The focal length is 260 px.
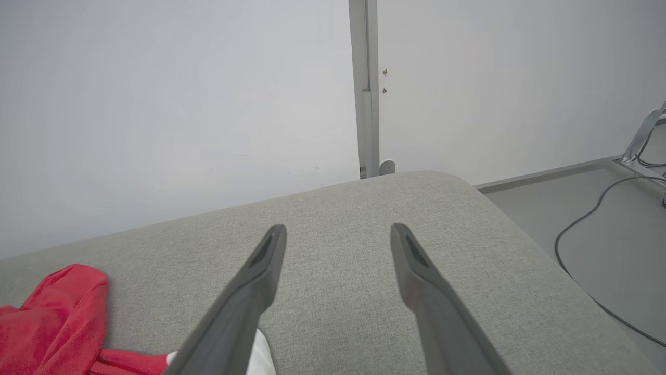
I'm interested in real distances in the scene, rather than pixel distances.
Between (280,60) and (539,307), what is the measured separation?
0.491 metres

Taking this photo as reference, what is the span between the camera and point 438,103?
2.050ft

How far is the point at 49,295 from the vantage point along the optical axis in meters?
0.263

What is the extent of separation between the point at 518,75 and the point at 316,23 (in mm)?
524

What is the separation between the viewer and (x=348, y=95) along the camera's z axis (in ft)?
1.663

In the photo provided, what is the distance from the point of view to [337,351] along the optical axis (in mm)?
225

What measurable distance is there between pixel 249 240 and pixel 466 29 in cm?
60.4

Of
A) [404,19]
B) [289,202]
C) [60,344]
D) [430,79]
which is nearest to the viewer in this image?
[60,344]

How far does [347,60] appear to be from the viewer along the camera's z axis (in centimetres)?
47.0

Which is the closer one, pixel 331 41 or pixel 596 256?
pixel 331 41

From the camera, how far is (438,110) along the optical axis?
635 millimetres

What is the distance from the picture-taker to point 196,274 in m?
0.303

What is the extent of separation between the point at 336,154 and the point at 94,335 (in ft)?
1.525

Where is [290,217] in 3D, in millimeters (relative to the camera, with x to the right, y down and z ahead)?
(-61, 44, 373)

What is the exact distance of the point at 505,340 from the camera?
221 mm

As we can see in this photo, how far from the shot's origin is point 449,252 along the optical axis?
29.9 cm

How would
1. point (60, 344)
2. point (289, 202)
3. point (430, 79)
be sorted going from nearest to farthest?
1. point (60, 344)
2. point (289, 202)
3. point (430, 79)

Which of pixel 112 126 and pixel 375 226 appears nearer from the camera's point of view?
pixel 375 226

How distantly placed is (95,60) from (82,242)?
29.0cm

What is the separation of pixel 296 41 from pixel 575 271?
31.01 inches

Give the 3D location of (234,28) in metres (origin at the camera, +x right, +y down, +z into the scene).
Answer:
(-0.156, -0.254, 0.405)

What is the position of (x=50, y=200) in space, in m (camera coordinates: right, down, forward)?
(-0.556, 0.025, 0.479)

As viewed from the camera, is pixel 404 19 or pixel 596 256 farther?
pixel 596 256
